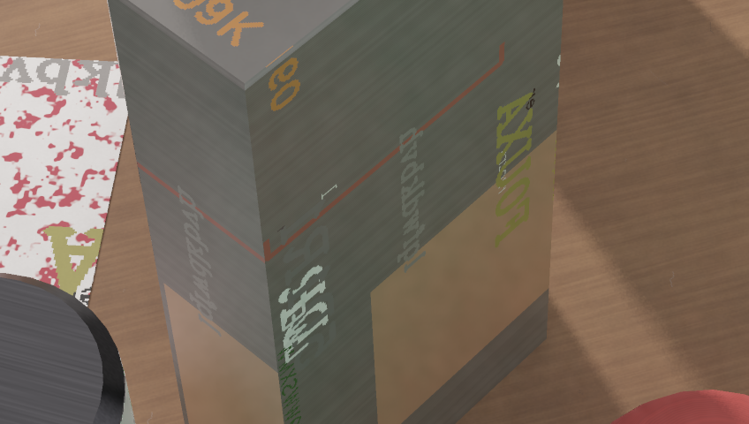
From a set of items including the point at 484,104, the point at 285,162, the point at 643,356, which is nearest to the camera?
the point at 285,162

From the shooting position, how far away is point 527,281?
58.4 centimetres

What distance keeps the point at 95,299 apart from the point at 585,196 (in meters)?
0.143

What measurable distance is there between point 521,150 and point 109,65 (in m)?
0.188

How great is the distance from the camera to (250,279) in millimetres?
483

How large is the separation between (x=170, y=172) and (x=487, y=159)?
8.4 centimetres

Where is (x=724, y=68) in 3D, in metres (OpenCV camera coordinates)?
(0.105, -0.043, 0.675)

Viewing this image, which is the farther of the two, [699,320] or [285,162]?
[699,320]

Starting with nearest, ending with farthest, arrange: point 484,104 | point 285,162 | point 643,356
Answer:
point 285,162, point 484,104, point 643,356

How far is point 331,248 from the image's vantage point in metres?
0.491

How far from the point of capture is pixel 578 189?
0.649 meters

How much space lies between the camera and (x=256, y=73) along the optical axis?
430 millimetres

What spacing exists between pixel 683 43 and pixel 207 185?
0.253 metres

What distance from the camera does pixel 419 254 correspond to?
0.526m

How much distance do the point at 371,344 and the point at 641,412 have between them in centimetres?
6.6

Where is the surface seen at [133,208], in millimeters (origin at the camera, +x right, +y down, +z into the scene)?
(-70, -1, 650)

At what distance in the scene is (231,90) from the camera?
1.420 feet

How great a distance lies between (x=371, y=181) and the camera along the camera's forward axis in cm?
48.8

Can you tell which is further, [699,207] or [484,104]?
[699,207]

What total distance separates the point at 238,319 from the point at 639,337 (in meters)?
0.154

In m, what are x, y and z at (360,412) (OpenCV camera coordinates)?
(-0.003, 0.049, 0.550)

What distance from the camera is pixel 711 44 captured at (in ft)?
2.235
